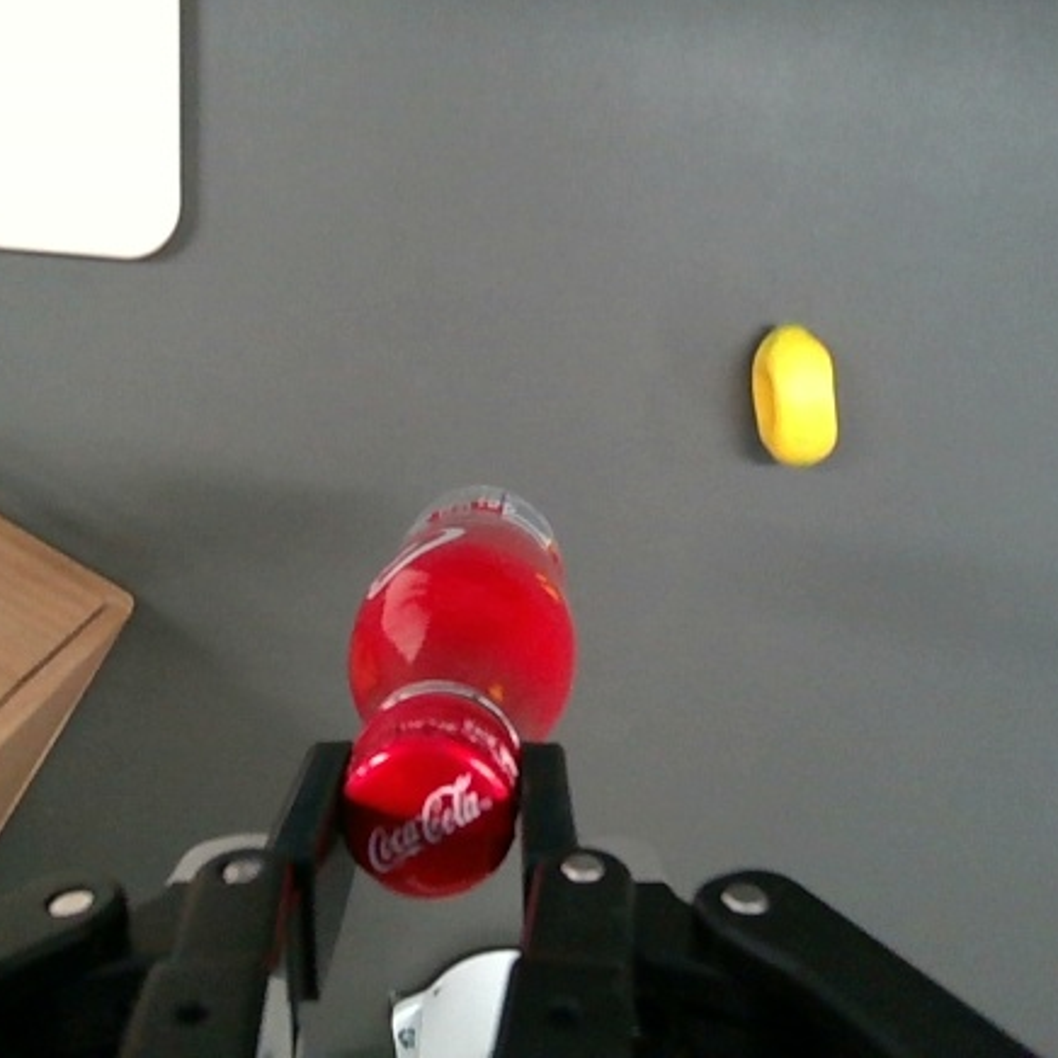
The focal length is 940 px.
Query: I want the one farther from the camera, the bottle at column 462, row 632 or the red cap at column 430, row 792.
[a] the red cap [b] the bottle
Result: [b] the bottle
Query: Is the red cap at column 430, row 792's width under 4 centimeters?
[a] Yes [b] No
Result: [a] Yes
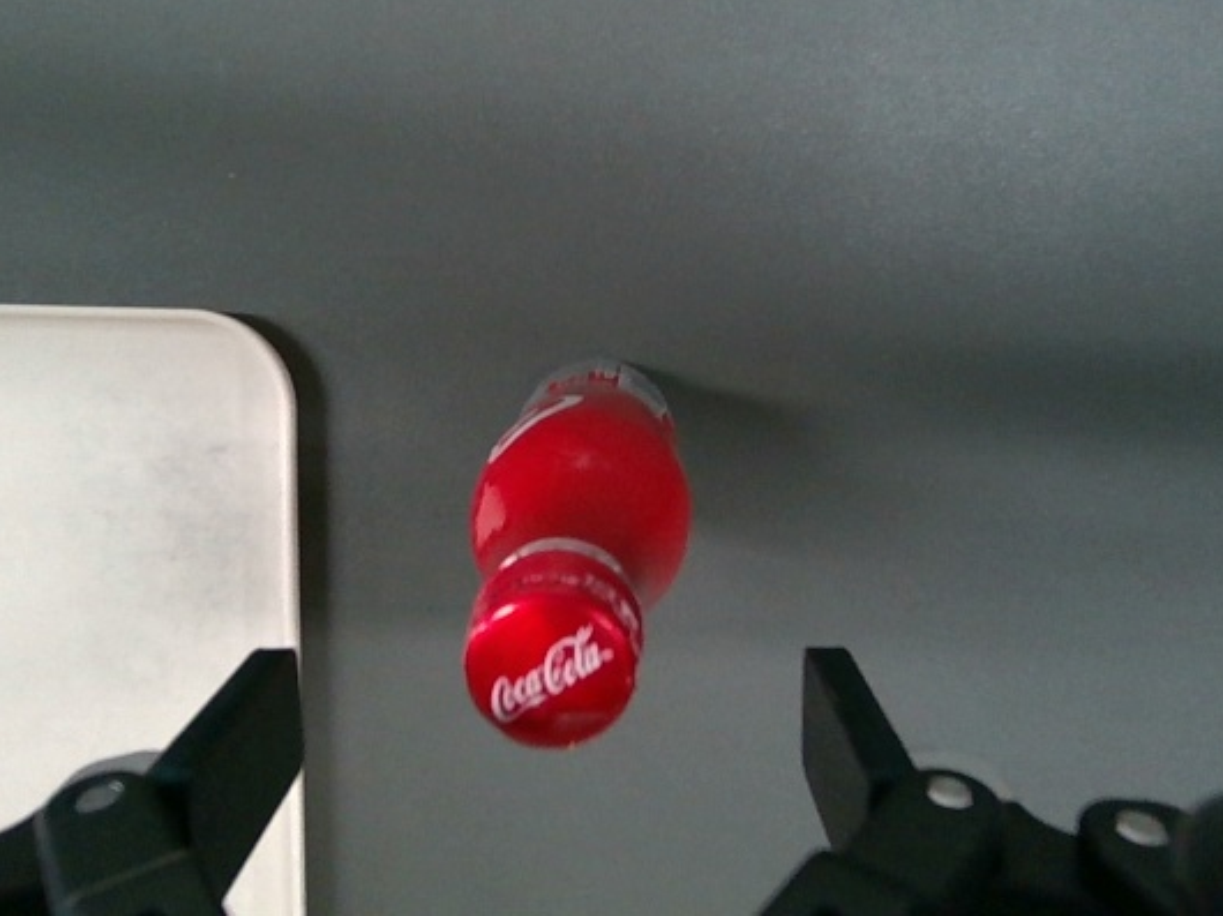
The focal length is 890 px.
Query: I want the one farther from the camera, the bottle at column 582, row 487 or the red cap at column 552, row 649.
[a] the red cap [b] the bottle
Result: [b] the bottle
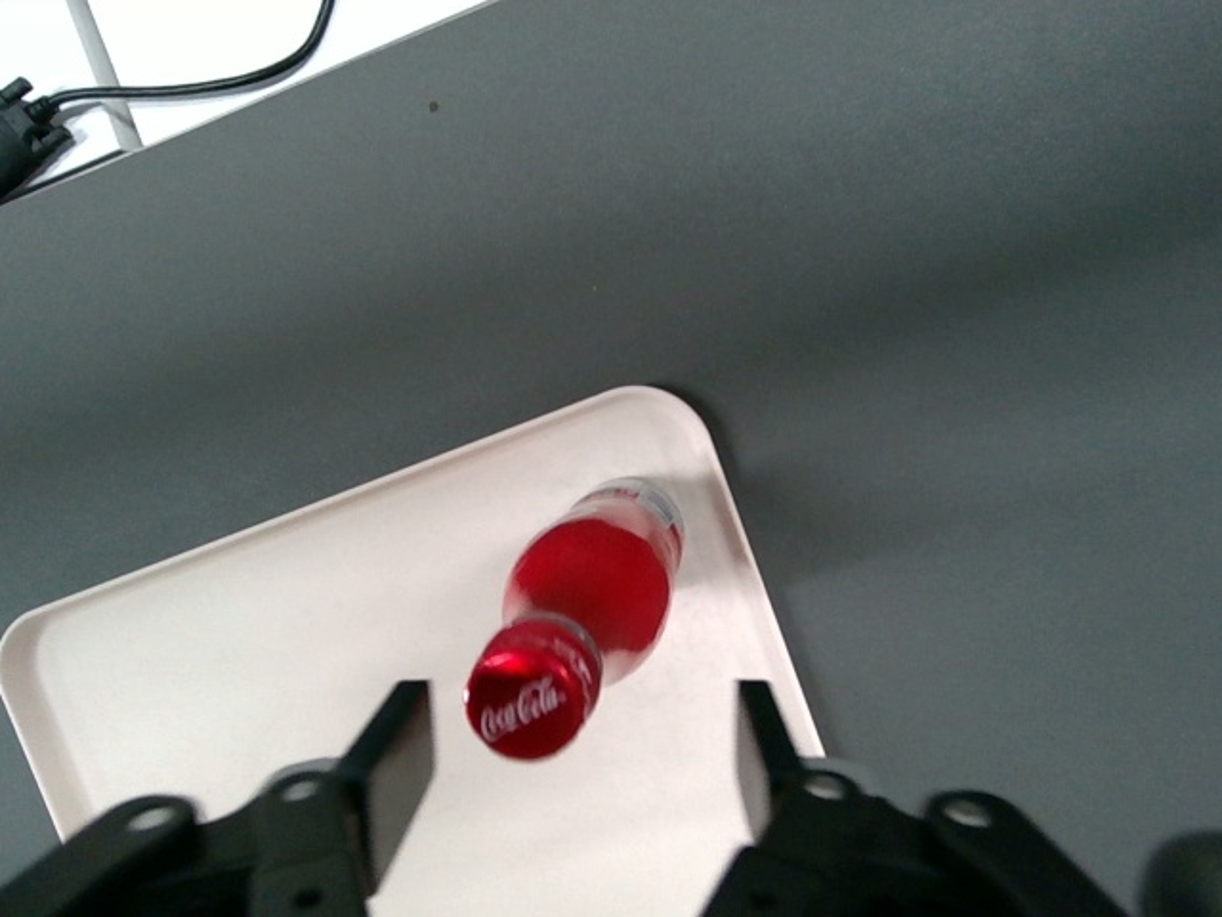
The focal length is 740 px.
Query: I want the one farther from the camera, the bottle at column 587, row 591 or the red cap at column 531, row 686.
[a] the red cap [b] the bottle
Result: [b] the bottle
